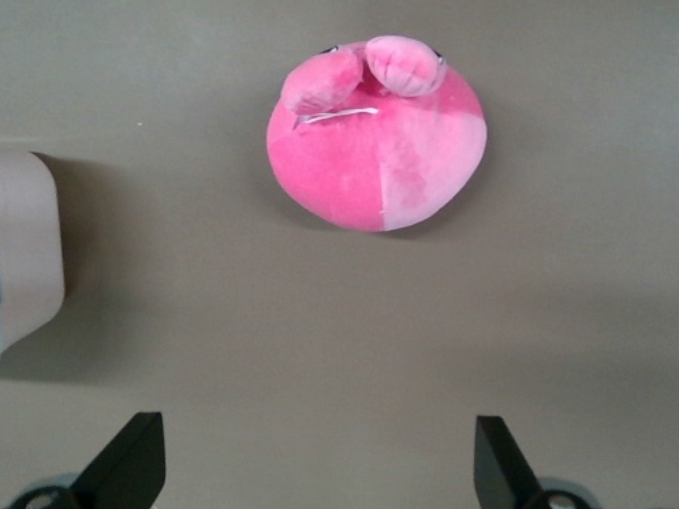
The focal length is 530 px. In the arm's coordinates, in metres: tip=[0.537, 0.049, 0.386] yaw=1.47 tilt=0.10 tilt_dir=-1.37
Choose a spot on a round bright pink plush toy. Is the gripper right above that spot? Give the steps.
Round bright pink plush toy: at (376, 138)
Spot straight below the gripper: (380, 240)
Error right in the picture ≈ 0.004 m
Error up in the picture ≈ 0.098 m
Picture right, in the arm's axes = (cos(yaw), sin(yaw)) = (cos(1.47), sin(1.47)) = (0.101, 0.995)
Picture up, in the arm's axes = (-sin(yaw), cos(yaw)) = (-0.995, 0.101)
Move = error right × picture right + error up × picture up = 0.004 × (0.101, 0.995) + 0.098 × (-0.995, 0.101) = (-0.097, 0.014) m
Goal = tip + move = (0.537, 0.049) + (-0.097, 0.014) = (0.440, 0.063) m
Distance to move = √((-0.097)² + 0.014²) = 0.098 m
Lined up (within 0.02 m)? 0.098 ≥ 0.02, so no
